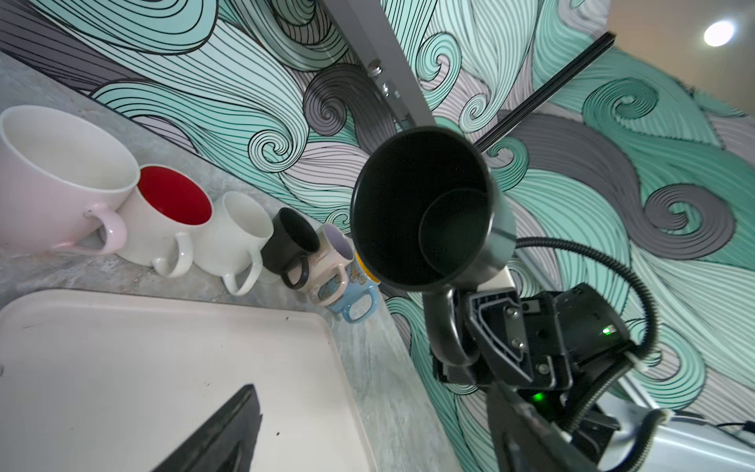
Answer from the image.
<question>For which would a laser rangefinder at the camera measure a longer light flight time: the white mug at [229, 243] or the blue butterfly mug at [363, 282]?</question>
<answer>The blue butterfly mug.</answer>
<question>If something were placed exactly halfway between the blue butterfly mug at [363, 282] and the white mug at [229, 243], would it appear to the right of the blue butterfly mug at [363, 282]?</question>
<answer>No.</answer>
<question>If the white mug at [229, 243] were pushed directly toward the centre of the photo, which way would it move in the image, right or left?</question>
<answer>Right.</answer>
